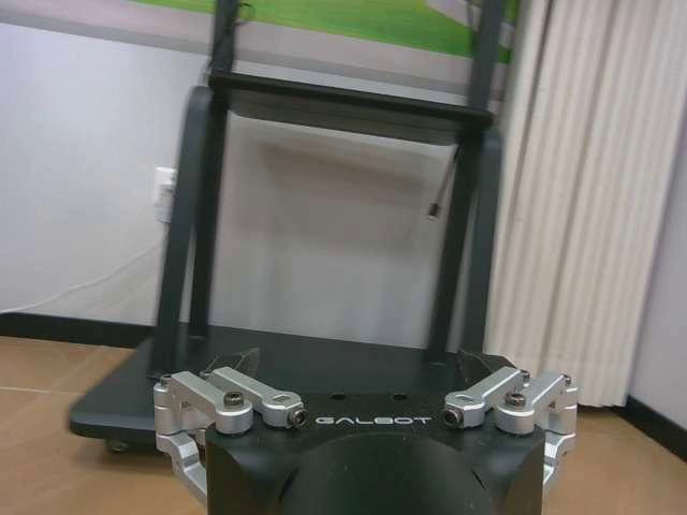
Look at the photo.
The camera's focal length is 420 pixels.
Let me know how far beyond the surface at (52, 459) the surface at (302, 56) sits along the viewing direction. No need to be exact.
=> 34 centimetres
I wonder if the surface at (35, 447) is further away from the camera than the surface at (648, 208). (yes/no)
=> no
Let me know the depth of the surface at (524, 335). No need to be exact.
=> 90 centimetres
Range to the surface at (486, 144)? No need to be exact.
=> 72 centimetres
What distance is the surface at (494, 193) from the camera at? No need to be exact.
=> 72 centimetres
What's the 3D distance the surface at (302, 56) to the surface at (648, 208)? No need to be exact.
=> 81 centimetres
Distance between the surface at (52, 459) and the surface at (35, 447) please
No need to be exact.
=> 4 centimetres
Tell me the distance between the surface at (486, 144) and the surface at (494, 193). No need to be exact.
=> 9 centimetres
